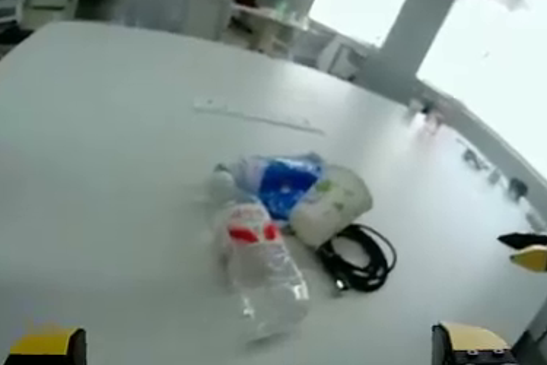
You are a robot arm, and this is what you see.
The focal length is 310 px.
0.1 m of clearance, enough for the white paper cup?
Answer: yes
Depth-wise, the white paper cup or the bottle seen at (267, 279): which comes first?
Answer: the bottle
Let me know the length of the white paper cup. Answer in metres.
Answer: approximately 0.099 m
